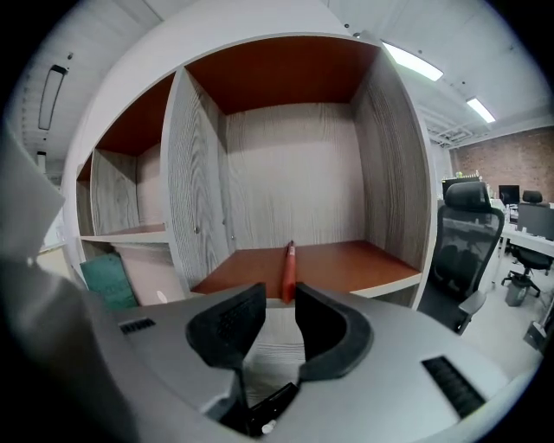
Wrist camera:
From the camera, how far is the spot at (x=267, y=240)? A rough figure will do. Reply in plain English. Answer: The spot at (x=267, y=240) has a depth from the camera of 234 millimetres.
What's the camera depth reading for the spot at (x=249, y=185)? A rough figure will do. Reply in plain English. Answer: The scene depth at the spot at (x=249, y=185) is 222 millimetres.
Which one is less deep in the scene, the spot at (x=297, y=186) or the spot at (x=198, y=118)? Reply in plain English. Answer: Looking at the spot at (x=297, y=186) and the spot at (x=198, y=118), what sits nearer the lens is the spot at (x=198, y=118).
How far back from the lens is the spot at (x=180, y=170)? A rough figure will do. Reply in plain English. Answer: The spot at (x=180, y=170) has a depth from the camera of 114 millimetres.
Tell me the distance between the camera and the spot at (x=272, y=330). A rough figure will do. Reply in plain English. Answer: The depth of the spot at (x=272, y=330) is 266 millimetres.
